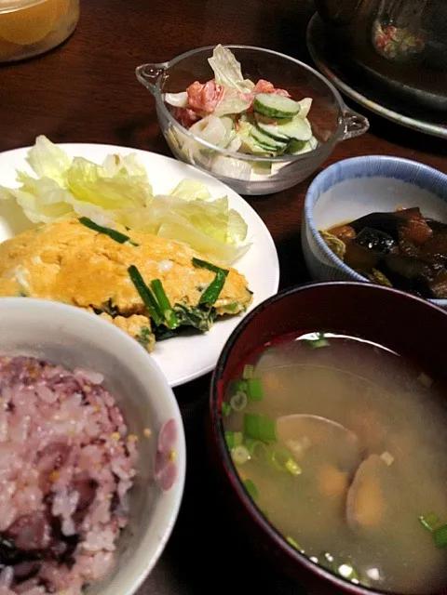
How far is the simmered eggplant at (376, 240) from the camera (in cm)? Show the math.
Endpoints: (356, 235), (393, 247)
Real span: about 2.2 cm
Apparent span = sqrt((393 - 356)^2 + (247 - 235)^2) = 39 px
Focal length: about 590 px
Depth = focal length * real span / apparent span = 590 * 2.2 / 39 = 33.3 cm
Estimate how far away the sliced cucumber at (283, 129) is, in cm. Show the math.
Endpoints: (257, 123), (311, 131)
Real span: about 4.0 cm
Apparent span = sqrt((311 - 257)^2 + (131 - 123)^2) = 55 px
Depth = focal length * real span / apparent span = 590 * 4.0 / 55 = 42.9 cm
